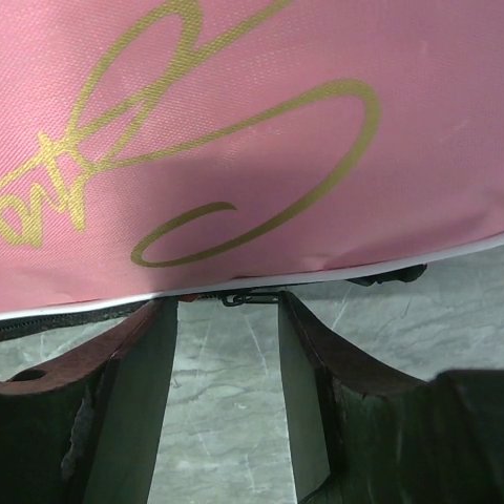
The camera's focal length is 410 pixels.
What's the distance from my viewpoint to the pink cover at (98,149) (centimeters)?
8.9 cm.

If I wanted my jaws lined up with the pink cover, how far would I slide sideways (centimeters)?
Left by 2.5 cm.

